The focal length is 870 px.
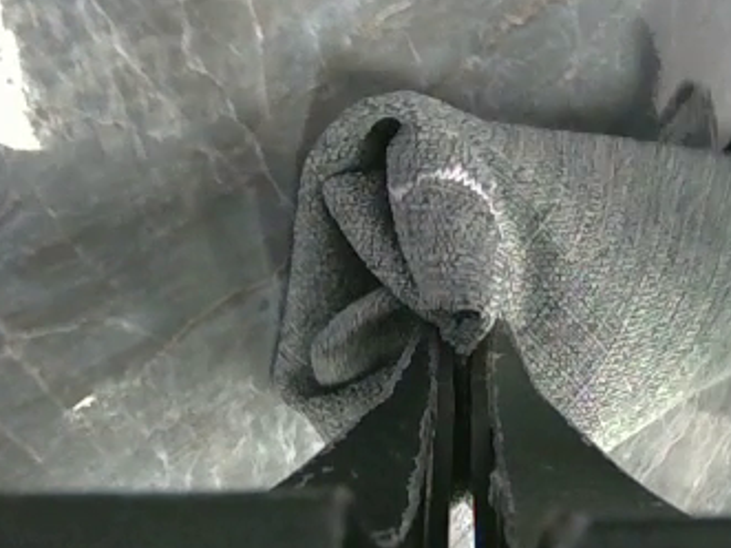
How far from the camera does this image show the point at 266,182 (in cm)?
14.7

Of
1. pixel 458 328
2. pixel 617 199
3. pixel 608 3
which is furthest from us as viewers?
pixel 608 3

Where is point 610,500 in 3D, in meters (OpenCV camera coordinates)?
(0.022, 0.020, 0.076)

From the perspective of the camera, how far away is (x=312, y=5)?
0.14 meters

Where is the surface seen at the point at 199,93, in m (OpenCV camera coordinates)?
(-0.025, -0.027, 0.134)

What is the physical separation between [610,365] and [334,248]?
0.191 feet

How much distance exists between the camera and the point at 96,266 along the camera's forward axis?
132 mm

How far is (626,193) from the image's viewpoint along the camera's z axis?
0.561ft

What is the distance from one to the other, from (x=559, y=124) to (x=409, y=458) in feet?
0.42

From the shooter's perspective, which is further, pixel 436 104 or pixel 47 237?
pixel 436 104

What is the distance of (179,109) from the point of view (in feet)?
0.43

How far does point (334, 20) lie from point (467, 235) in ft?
0.14

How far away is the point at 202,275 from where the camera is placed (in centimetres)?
14.5

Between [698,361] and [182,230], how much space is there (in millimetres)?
115

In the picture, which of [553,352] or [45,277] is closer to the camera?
[45,277]

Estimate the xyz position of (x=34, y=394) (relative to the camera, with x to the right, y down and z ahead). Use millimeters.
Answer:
(-47, 17, 132)

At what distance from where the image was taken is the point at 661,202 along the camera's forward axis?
177 millimetres

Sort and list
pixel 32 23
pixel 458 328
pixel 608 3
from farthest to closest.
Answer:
pixel 608 3
pixel 458 328
pixel 32 23

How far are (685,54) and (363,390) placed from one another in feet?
0.44

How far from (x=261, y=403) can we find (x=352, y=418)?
0.055 ft

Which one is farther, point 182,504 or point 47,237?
point 47,237

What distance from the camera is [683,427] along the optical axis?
0.980ft

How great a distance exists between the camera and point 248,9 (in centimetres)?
13.4
